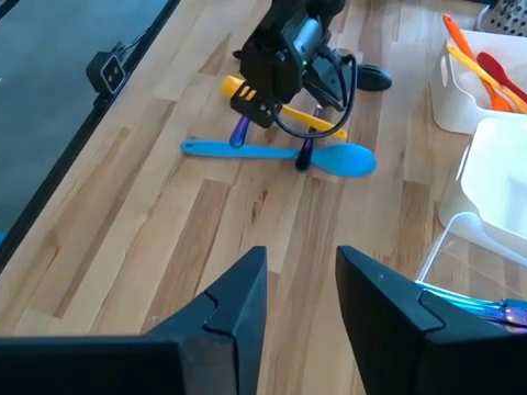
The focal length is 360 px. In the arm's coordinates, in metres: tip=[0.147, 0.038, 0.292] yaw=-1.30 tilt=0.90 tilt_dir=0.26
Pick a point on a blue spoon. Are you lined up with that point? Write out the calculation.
Blue spoon: pixel (345, 159)
Where the gripper would land, going straight down: (279, 364)
Error right in the image ≈ 0.095 m
Error up in the image ≈ 0.263 m
Image right, in the arm's axes = (cos(yaw), sin(yaw)) = (cos(-1.30), sin(-1.30)) = (0.267, -0.964)
Image up, in the arm's axes = (-sin(yaw), cos(yaw)) = (0.964, 0.267)
Move = error right * image right + error up * image up = 0.095 * (0.267, -0.964) + 0.263 * (0.964, 0.267) = (0.279, -0.021) m
Target = tip + move = (0.147, 0.038) + (0.279, -0.021) = (0.426, 0.017) m
Distance to move = sqrt(0.279^2 + (-0.021)^2) = 0.280 m
Lined up (within 0.02 m)? 0.280 >= 0.02, so no
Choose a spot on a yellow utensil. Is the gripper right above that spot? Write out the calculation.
Yellow utensil: pixel (323, 126)
Where the gripper would land, going straight down: (279, 364)
Error right in the image ≈ 0.065 m
Error up in the image ≈ 0.308 m
Image right, in the arm's axes = (cos(yaw), sin(yaw)) = (cos(-1.30), sin(-1.30)) = (0.267, -0.964)
Image up, in the arm's axes = (-sin(yaw), cos(yaw)) = (0.964, 0.267)
Move = error right * image right + error up * image up = 0.065 * (0.267, -0.964) + 0.308 * (0.964, 0.267) = (0.314, 0.020) m
Target = tip + move = (0.147, 0.038) + (0.314, 0.020) = (0.461, 0.058) m
Distance to move = sqrt(0.314^2 + 0.020^2) = 0.315 m
Lined up (within 0.02 m)? 0.315 >= 0.02, so no
